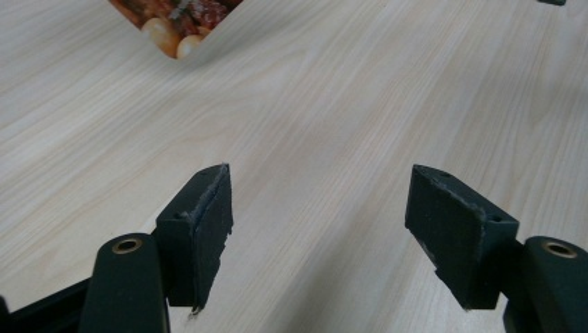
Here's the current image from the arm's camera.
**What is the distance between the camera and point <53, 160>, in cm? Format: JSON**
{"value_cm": 19.1}

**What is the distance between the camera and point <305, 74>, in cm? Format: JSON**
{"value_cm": 22.7}

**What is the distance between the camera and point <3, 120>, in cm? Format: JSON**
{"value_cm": 21.1}

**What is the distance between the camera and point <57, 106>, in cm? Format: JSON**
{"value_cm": 21.7}

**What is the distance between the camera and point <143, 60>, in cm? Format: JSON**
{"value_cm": 24.2}

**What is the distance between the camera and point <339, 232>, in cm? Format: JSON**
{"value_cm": 15.9}

